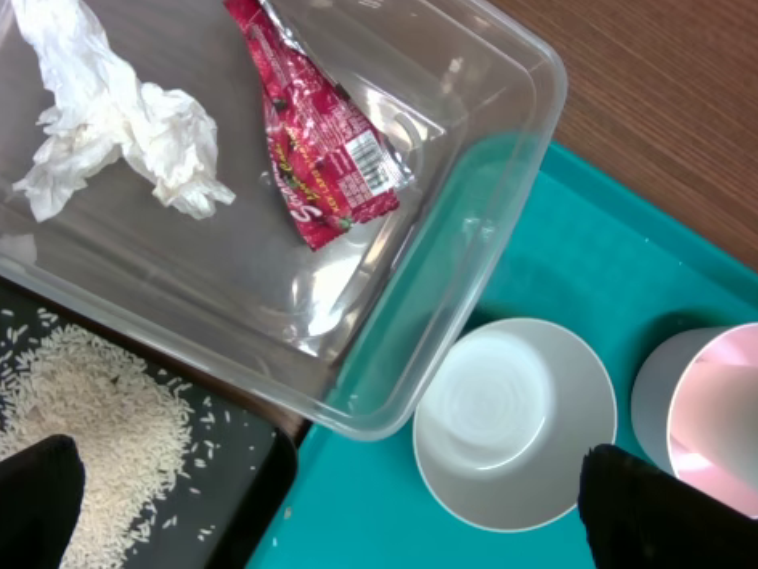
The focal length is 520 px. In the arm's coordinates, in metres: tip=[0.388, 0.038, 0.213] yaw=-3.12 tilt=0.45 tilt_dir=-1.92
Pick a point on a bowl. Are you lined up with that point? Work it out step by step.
Bowl: at (516, 413)
Spot straight below the gripper: (268, 323)
Gap right in the image ≈ 0.157 m
Gap up in the image ≈ -0.058 m
Image right, in the arm's axes = (cos(yaw), sin(yaw)) = (cos(-3.12), sin(-3.12)) = (-1.000, -0.022)
Image up, in the arm's axes = (-sin(yaw), cos(yaw)) = (0.022, -1.000)
Move = gap right * image right + gap up * image up = 0.157 * (-1.000, -0.022) + (-0.058) * (0.022, -1.000) = (-0.158, 0.055) m
Target = tip + move = (0.388, 0.038) + (-0.158, 0.055) = (0.230, 0.093) m
Distance to move = sqrt((-0.158)^2 + 0.055^2) = 0.167 m
Lined up (within 0.02 m)? 0.167 >= 0.02, so no
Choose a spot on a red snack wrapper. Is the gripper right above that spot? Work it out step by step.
Red snack wrapper: at (338, 169)
Spot straight below the gripper: (268, 323)
Gap right in the image ≈ 0.036 m
Gap up in the image ≈ 0.087 m
Image right, in the arm's axes = (cos(yaw), sin(yaw)) = (cos(-3.12), sin(-3.12)) = (-1.000, -0.022)
Image up, in the arm's axes = (-sin(yaw), cos(yaw)) = (0.022, -1.000)
Move = gap right * image right + gap up * image up = 0.036 * (-1.000, -0.022) + 0.087 * (0.022, -1.000) = (-0.034, -0.088) m
Target = tip + move = (0.388, 0.038) + (-0.034, -0.088) = (0.354, -0.050) m
Distance to move = sqrt((-0.034)^2 + (-0.088)^2) = 0.094 m
Lined up (within 0.02 m)? 0.094 >= 0.02, so no
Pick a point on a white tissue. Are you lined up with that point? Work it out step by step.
White tissue: at (116, 118)
Spot straight below the gripper: (268, 323)
Gap right in the image ≈ -0.073 m
Gap up in the image ≈ 0.103 m
Image right, in the arm's axes = (cos(yaw), sin(yaw)) = (cos(-3.12), sin(-3.12)) = (-1.000, -0.022)
Image up, in the arm's axes = (-sin(yaw), cos(yaw)) = (0.022, -1.000)
Move = gap right * image right + gap up * image up = -0.073 * (-1.000, -0.022) + 0.103 * (0.022, -1.000) = (0.075, -0.101) m
Target = tip + move = (0.388, 0.038) + (0.075, -0.101) = (0.463, -0.063) m
Distance to move = sqrt(0.075^2 + (-0.101)^2) = 0.126 m
Lined up (within 0.02 m)? 0.126 >= 0.02, so no
